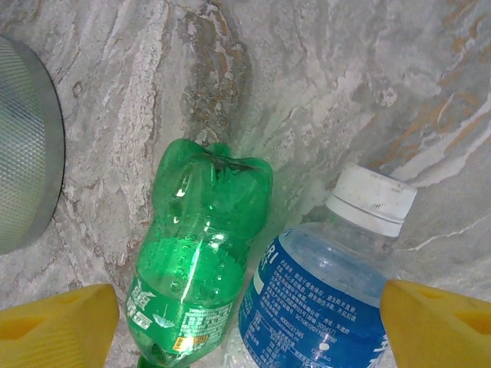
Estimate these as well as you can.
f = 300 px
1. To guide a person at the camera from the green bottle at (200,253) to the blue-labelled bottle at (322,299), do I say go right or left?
Right.
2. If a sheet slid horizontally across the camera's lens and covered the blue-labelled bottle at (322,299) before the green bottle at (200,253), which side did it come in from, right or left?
Right.
